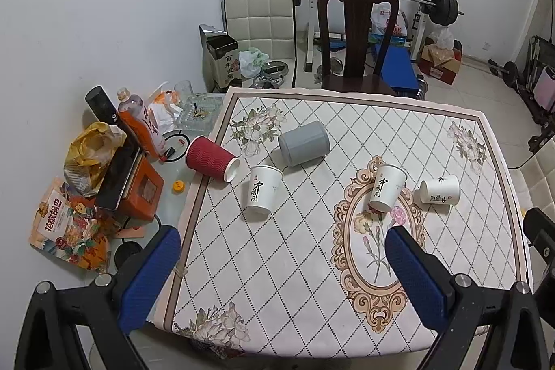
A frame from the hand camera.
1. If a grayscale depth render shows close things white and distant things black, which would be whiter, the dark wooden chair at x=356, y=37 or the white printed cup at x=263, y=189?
the white printed cup
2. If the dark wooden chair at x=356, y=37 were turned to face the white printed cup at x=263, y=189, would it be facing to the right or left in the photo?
left
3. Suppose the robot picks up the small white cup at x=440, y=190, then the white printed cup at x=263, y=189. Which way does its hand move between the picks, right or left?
left
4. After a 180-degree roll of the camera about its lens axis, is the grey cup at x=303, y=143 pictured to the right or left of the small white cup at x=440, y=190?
right
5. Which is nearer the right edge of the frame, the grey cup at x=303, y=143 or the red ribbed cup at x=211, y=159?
the grey cup
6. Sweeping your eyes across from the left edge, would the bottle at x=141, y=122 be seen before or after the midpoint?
before
